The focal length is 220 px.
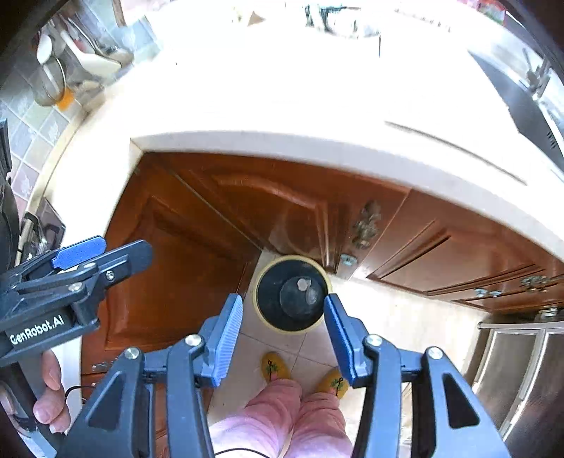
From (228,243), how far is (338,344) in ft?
1.897

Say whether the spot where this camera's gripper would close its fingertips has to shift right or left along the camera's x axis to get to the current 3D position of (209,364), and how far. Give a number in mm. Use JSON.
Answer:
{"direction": "left", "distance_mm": 29}

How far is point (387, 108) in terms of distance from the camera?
128mm

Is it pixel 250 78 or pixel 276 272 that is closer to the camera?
pixel 250 78

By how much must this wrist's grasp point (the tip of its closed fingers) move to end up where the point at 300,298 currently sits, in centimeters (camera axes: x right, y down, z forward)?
(6.8, 18.8, 69.7)

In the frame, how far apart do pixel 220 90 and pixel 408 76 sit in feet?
0.657

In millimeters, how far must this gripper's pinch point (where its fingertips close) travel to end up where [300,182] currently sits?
145

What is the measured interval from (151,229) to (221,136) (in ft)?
0.824

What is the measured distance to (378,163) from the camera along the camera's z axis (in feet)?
0.479

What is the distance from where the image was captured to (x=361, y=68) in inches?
6.38

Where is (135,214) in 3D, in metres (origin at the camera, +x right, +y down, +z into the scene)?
(-0.239, -0.045, 0.288)

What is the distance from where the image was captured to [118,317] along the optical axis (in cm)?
28.0

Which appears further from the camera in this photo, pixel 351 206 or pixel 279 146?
pixel 351 206

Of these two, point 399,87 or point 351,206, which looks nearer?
point 399,87

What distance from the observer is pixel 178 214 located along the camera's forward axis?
1.297 feet

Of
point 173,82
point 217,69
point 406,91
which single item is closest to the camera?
point 406,91

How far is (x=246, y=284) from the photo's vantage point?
2.797 feet

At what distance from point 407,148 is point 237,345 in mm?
922

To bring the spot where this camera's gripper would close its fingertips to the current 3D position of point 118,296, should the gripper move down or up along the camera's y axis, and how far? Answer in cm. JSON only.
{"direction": "down", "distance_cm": 5.6}

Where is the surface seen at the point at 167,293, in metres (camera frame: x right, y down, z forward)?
(-0.252, 0.113, 0.414)

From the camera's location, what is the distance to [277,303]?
0.829 m

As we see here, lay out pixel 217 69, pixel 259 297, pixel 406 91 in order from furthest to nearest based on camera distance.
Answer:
pixel 259 297 → pixel 217 69 → pixel 406 91

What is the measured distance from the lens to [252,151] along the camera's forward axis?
7.44 inches

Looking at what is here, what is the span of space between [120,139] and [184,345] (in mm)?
313

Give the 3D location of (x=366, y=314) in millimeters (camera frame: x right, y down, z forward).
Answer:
(332, 291, 779)

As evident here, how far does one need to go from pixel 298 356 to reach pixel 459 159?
85.6cm

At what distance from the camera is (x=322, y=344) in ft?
2.561
